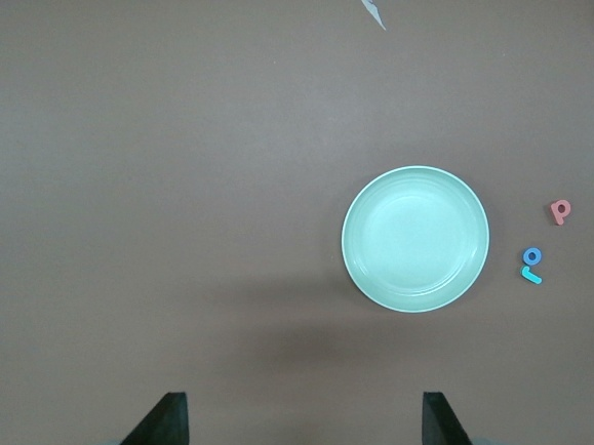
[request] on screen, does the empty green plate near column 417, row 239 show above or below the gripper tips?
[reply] above
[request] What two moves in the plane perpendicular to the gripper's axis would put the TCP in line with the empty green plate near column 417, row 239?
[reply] 12.8 centimetres right, 4.4 centimetres up
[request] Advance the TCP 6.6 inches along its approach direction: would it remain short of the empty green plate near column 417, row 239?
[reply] yes
